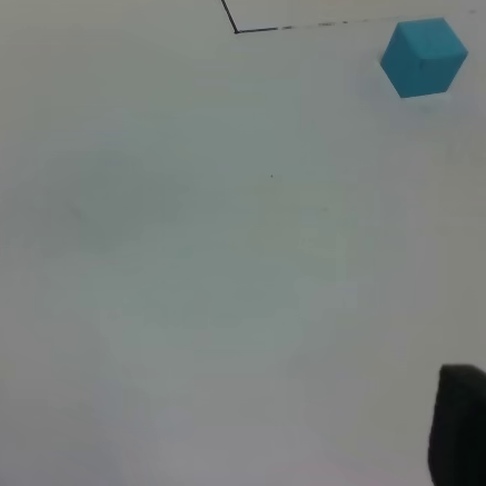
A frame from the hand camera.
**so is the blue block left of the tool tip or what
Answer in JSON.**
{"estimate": false}

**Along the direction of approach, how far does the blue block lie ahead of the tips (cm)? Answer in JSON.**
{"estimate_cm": 37.6}

